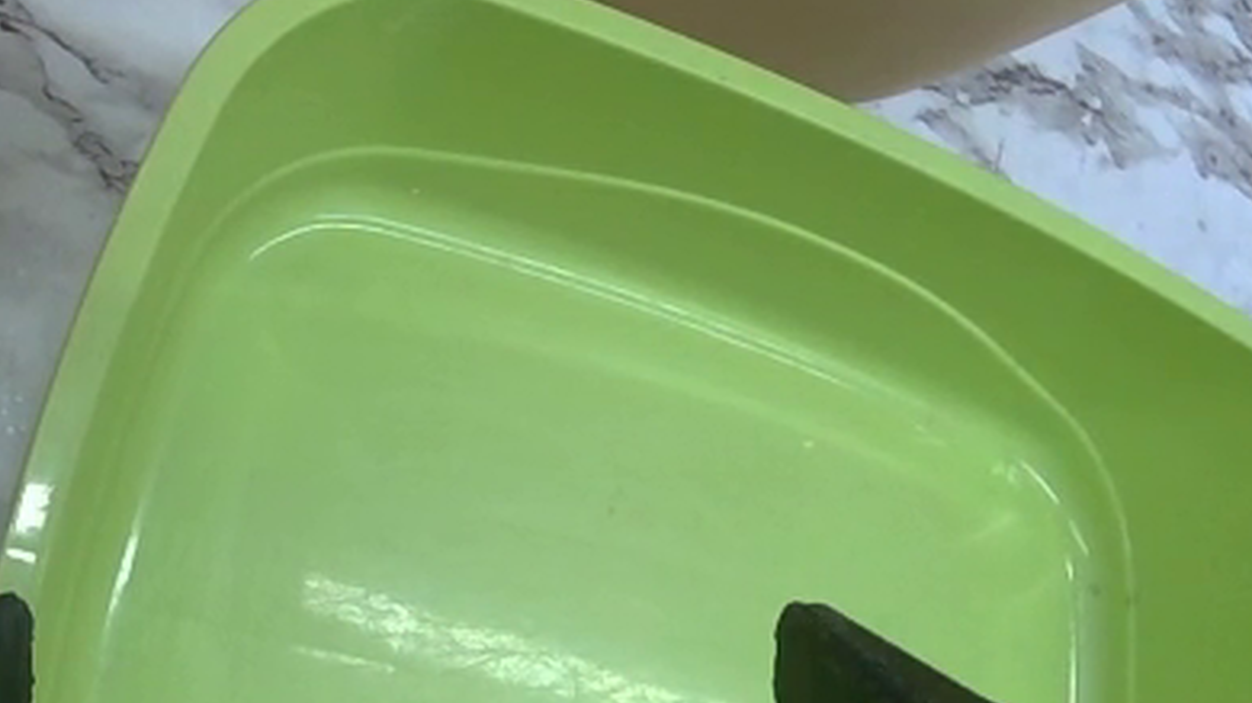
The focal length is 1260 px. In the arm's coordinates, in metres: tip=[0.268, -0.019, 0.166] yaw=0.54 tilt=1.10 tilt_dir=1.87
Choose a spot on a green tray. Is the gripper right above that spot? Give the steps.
Green tray: at (528, 345)
Spot straight below the gripper: (149, 661)
Gap right in the picture ≈ 0.097 m
Gap up in the picture ≈ 0.083 m
Picture right, in the arm's axes = (cos(yaw), sin(yaw)) = (cos(0.54), sin(0.54)) = (0.858, 0.514)
Picture up, in the arm's axes = (-sin(yaw), cos(yaw)) = (-0.514, 0.858)
Move = gap right · picture right + gap up · picture up = 0.097 · (0.858, 0.514) + 0.083 · (-0.514, 0.858) = (0.041, 0.121) m
Goal = tip + move = (0.268, -0.019) + (0.041, 0.121) = (0.309, 0.102) m
Distance to move = √(0.041² + 0.121²) = 0.128 m
Lined up (within 0.02 m)? 0.128 ≥ 0.02, so no
